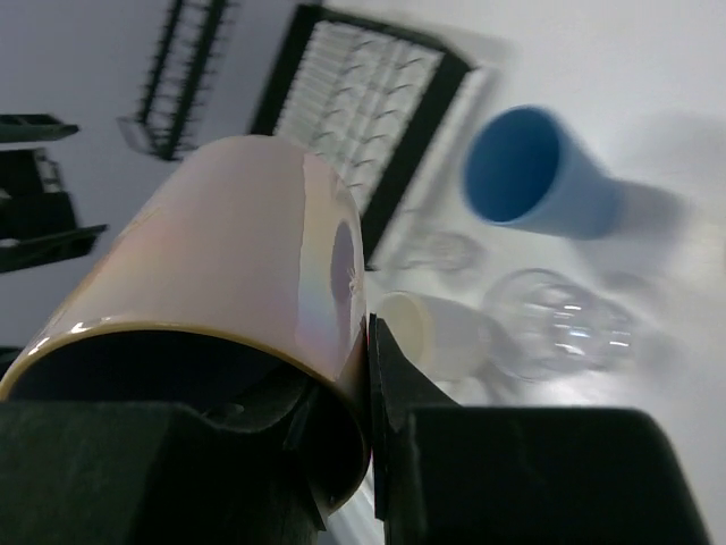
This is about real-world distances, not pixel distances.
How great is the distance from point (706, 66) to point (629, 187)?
0.337 ft

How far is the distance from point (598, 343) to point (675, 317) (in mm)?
61

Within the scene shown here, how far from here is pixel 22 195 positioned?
380 mm

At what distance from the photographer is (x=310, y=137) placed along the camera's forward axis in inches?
29.27

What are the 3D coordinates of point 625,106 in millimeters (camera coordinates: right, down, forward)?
(219, -142, 382)

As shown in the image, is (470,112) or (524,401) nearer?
(524,401)

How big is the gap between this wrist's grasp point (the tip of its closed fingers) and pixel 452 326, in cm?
26.6

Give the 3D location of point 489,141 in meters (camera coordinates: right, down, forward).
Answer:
(0.092, -0.101, 0.350)

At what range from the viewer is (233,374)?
5.84 inches

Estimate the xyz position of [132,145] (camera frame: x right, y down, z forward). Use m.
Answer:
(-0.433, -0.224, 0.797)

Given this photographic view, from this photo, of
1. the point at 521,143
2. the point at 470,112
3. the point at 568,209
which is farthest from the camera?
the point at 470,112

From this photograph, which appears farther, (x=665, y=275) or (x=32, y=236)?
(x=32, y=236)

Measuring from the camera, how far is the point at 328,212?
136 millimetres

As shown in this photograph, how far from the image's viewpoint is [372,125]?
2.048ft

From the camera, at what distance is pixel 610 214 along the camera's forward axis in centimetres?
37.4

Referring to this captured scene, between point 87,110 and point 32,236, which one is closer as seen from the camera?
point 32,236

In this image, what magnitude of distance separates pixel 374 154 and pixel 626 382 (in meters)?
0.412

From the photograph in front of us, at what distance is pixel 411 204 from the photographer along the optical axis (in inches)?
22.16

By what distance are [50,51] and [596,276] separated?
818 mm

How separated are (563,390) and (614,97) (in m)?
0.262

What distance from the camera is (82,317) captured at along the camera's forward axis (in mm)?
88

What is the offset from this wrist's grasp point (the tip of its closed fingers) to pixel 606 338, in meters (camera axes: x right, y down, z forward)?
(0.200, 0.039, 0.219)

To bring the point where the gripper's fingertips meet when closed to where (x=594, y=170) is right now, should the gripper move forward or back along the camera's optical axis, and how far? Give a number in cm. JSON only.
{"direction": "forward", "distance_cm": 18.2}

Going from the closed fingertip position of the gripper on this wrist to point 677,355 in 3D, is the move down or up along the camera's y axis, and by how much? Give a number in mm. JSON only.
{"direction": "down", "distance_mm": 45}

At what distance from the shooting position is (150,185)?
84.7 centimetres

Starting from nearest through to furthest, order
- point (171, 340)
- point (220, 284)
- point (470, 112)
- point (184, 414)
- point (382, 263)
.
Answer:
1. point (184, 414)
2. point (220, 284)
3. point (171, 340)
4. point (470, 112)
5. point (382, 263)

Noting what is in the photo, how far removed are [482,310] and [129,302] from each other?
410 millimetres
